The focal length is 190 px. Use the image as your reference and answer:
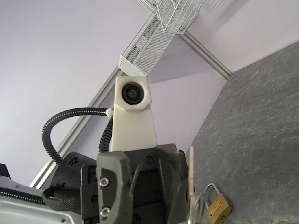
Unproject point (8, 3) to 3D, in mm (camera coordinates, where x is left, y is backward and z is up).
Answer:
(459, -791, 339)

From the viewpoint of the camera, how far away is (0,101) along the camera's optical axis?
756 mm

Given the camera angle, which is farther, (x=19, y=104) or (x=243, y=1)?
(x=19, y=104)

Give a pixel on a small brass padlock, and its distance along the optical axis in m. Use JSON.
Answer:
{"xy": [219, 211], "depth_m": 0.362}

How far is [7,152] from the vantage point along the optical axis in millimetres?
741

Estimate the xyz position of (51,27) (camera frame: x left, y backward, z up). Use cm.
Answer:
(33.7, -80.0, 27.9)

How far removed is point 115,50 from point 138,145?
0.679m

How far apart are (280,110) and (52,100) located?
733mm

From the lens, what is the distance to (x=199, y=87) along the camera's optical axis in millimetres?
854

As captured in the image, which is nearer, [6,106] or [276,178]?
[276,178]

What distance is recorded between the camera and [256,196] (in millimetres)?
315

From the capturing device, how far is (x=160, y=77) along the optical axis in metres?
0.836

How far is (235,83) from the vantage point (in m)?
0.718

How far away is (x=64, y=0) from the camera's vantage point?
2.678 feet

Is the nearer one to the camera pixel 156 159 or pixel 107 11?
pixel 156 159

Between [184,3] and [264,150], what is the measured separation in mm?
375

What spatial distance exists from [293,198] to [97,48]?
771mm

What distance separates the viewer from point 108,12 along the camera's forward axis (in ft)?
2.729
